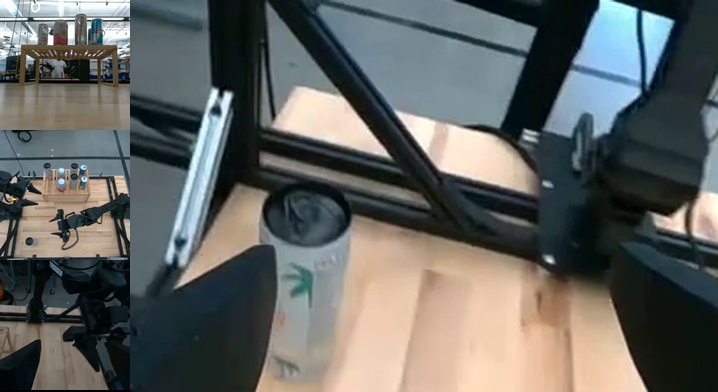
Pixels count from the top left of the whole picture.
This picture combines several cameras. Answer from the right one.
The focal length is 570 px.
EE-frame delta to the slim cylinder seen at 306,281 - 6.5 cm left, 13.0 cm down and 20.4 cm forward.
